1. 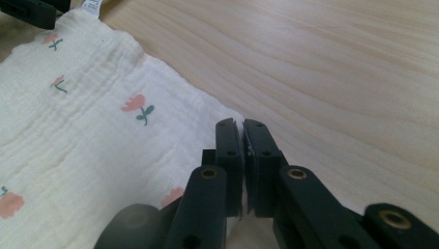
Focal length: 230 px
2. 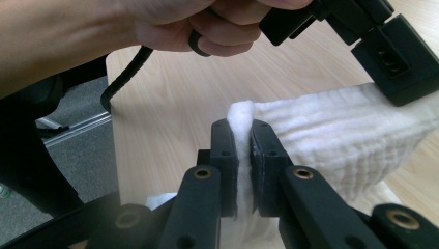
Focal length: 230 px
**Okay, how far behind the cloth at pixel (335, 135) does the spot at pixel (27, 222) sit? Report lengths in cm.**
81.0

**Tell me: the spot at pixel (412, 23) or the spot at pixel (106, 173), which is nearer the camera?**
spot at pixel (412, 23)

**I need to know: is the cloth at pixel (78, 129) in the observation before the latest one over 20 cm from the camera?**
no

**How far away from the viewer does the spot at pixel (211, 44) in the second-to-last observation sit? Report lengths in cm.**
17.4

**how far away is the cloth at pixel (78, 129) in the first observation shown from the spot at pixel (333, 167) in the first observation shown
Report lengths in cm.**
16.2

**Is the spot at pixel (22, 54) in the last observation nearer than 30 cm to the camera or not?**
yes

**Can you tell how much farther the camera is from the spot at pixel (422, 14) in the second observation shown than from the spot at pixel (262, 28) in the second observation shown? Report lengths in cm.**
19.1

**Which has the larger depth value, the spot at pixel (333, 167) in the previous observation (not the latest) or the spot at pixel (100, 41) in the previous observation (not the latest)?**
spot at pixel (100, 41) in the previous observation (not the latest)

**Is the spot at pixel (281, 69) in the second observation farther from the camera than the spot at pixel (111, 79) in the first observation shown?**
yes

